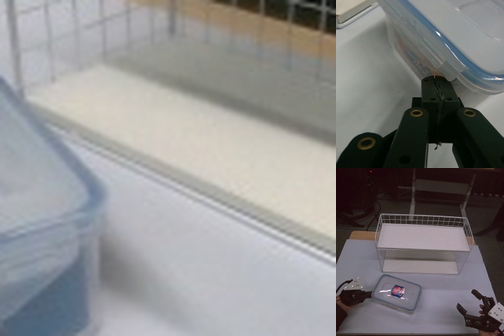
Question: Assess if the spot at pixel (248, 18) is at a larger distance from the camera than the spot at pixel (32, 289). (yes/no)
Answer: yes

Question: Please tell me the depth of the container located at (39, 210) as seen from the camera.
Answer: 28.7 centimeters

Question: Find which of the spot at pixel (313, 320) and the spot at pixel (227, 227) lies farther from the camera.
Answer: the spot at pixel (227, 227)

Question: So how far away from us is the spot at pixel (176, 186) in this picture?
Answer: 42.5 centimeters

Question: Taking depth into account, what's the distance between the spot at pixel (245, 251) and the spot at pixel (313, 320)?
Answer: 5.7 centimeters

